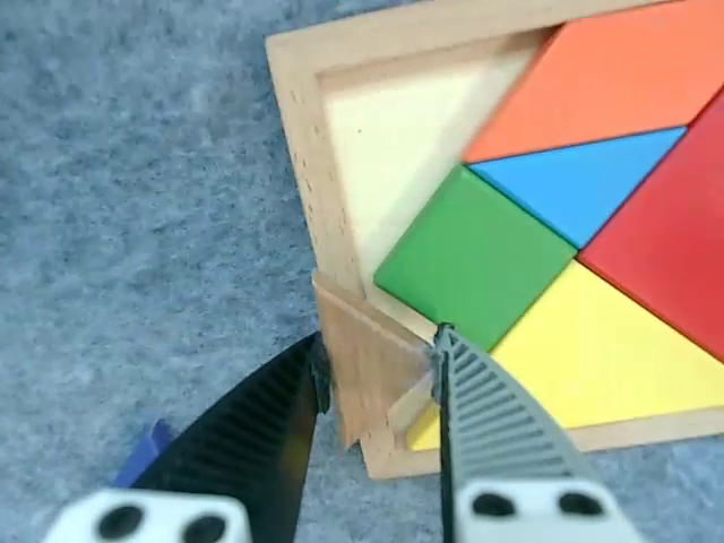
Operator: Suppose the big yellow triangle near (594, 356) moved straight down the image without any sideways drift. Would it end up in the right half of the frame?
A. no
B. yes
Robot: B
Operator: To start with the leftmost of the two items in the image, which should the arm pick up, the green square near (473, 259) or the big yellow triangle near (594, 356)?
A. the green square
B. the big yellow triangle
Robot: A
Operator: A vertical line starts at the photo's centre and slides sideways. To cross the green square near (473, 259) before reaching a side edge, which way should it slide, left or right?
A. left
B. right
Robot: B
Operator: Tearing strips off a print of this image starting at its bottom, which of the big yellow triangle near (594, 356) or the green square near (473, 259) is torn away first?
A. the green square
B. the big yellow triangle
Robot: B
